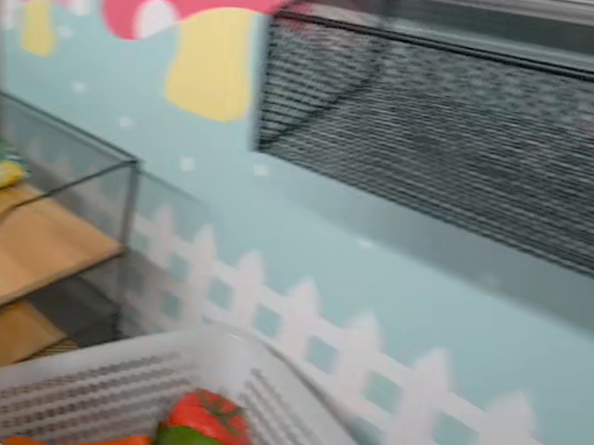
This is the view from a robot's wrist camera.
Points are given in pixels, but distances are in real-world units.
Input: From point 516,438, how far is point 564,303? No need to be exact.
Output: 113 mm
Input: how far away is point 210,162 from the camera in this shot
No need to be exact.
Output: 657 mm
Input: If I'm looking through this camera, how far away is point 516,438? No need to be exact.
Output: 574 mm
